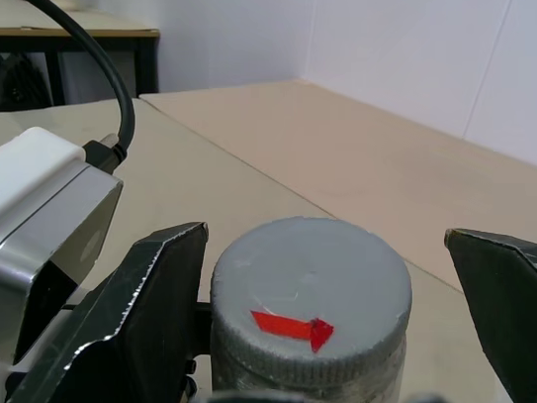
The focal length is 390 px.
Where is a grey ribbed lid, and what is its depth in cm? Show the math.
Position in the image: (312, 278)
Edges: (212, 302), (410, 302)
Span in pixels = 410 - 212 = 198 px
True span ≈ 4.0 cm
Depth = focal length × true span / span in pixels = 390 × 4.0 / 198 = 7.9 cm
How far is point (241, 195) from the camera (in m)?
0.406
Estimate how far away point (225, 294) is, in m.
0.077
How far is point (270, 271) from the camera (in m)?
0.083
